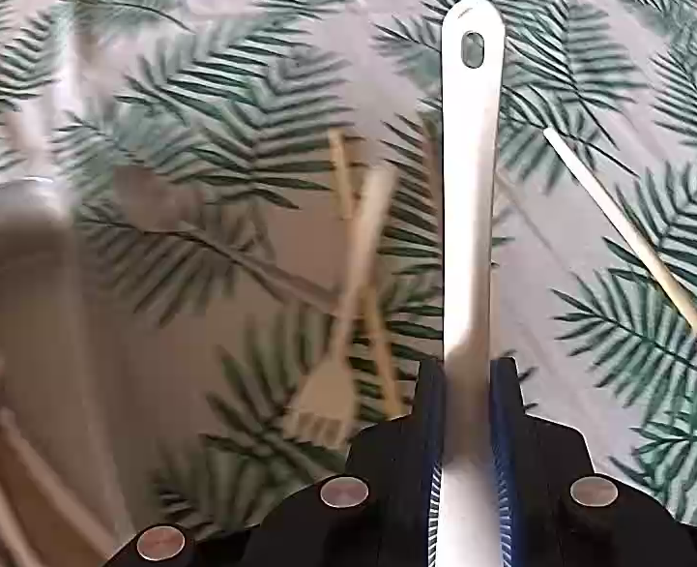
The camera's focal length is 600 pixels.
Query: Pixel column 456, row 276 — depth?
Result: Around 132 mm.
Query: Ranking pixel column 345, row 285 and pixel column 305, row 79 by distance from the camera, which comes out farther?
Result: Pixel column 305, row 79 is more distant.
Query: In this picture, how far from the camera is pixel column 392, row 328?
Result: Around 257 mm.
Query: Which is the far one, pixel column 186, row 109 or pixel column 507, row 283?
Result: Pixel column 186, row 109 is farther.
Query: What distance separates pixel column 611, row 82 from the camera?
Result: 337 mm.
